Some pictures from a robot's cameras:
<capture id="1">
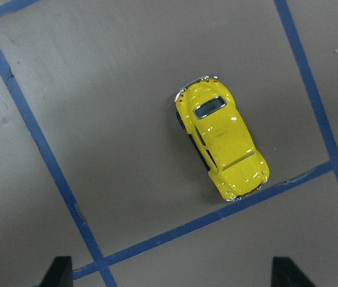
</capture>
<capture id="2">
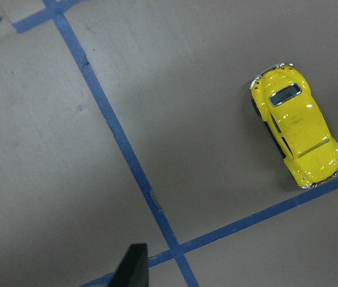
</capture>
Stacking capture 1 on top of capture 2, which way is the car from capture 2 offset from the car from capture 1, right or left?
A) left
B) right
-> B) right
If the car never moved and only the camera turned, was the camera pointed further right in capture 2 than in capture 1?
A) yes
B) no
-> B) no
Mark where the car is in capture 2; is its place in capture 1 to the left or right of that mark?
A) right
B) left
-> B) left
